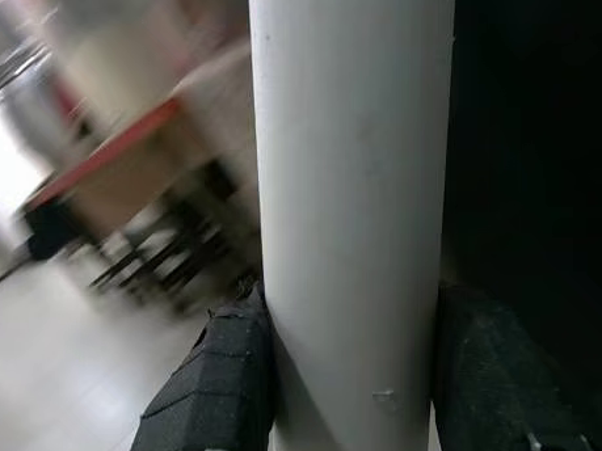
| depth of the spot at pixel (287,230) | 80 mm |
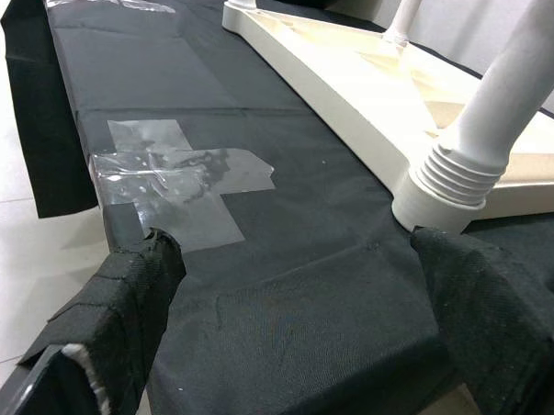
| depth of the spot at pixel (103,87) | 320 mm |
